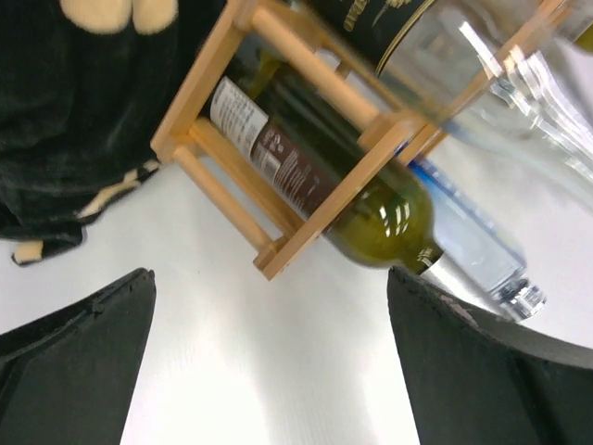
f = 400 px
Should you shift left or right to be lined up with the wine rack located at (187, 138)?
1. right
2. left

2. left

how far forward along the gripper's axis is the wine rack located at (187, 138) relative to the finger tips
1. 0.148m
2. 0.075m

1. 0.148m

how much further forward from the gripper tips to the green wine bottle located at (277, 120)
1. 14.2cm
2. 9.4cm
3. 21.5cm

1. 14.2cm

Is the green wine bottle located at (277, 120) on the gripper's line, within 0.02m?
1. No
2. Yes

1. No

